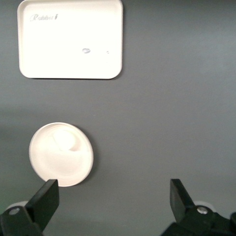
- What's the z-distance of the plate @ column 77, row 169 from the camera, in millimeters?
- From the viewpoint of this photo, the plate @ column 77, row 169 is 587 millimeters away.
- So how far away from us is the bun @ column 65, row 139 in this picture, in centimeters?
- The bun @ column 65, row 139 sits 57.8 centimeters from the camera.
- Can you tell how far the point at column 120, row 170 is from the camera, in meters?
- From the lens, the point at column 120, row 170 is about 0.572 meters away.
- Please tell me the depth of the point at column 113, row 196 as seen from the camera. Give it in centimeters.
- The camera is separated from the point at column 113, row 196 by 58.5 centimeters.
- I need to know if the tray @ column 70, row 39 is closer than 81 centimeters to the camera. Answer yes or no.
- yes
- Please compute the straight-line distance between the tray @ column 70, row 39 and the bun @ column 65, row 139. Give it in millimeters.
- From the tray @ column 70, row 39 to the bun @ column 65, row 139 it is 293 millimeters.
